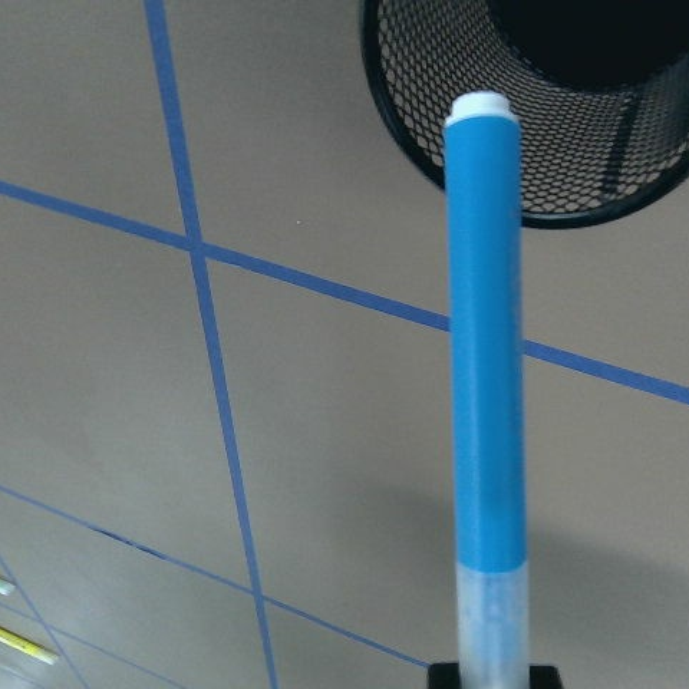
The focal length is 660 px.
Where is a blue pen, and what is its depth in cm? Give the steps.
Pixel: (481, 128)
Opposite edges: (452, 391), (521, 389)
Apparent span = sqrt((521 - 452)^2 + (391 - 389)^2) = 69 px
Actual span: about 1.3 cm
Depth = focal length * actual span / apparent span = 660 * 1.3 / 69 = 12.4 cm
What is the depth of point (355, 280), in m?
0.35
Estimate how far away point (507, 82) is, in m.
0.23
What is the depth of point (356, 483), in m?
0.47
